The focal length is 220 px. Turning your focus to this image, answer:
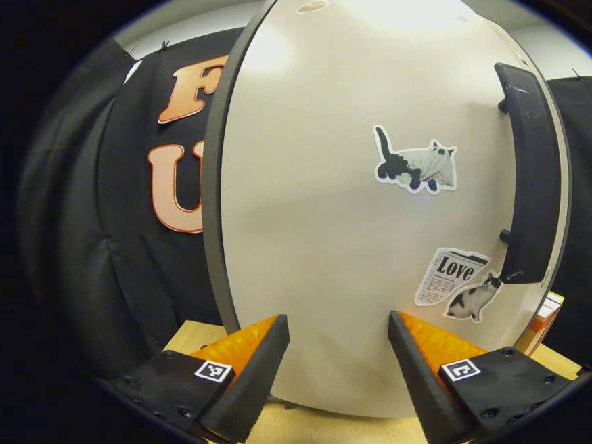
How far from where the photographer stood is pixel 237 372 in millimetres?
74

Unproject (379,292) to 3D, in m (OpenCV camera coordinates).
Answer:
(0.063, 0.063, 0.151)

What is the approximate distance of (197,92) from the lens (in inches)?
21.90

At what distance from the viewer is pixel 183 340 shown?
564 millimetres

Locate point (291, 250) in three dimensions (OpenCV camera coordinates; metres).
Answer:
(-0.003, 0.024, 0.160)

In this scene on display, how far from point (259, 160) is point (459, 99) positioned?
0.571 feet

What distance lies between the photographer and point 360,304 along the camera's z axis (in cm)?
15.5

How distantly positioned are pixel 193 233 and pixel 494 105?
29.57 inches

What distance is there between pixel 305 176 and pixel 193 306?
0.797 metres

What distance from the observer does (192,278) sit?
2.219 feet

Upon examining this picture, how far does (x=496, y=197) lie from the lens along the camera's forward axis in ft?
0.382

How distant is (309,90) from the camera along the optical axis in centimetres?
14.0

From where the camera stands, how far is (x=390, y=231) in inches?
5.60

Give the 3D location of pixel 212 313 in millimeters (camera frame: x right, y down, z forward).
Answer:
(-330, 379, 707)

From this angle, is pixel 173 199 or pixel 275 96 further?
pixel 173 199

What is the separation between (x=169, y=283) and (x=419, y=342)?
2.752 ft

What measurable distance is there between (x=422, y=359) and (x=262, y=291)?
0.132 meters

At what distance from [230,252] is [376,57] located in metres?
0.223

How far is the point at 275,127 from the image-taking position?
5.87 inches

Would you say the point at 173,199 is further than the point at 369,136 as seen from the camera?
Yes
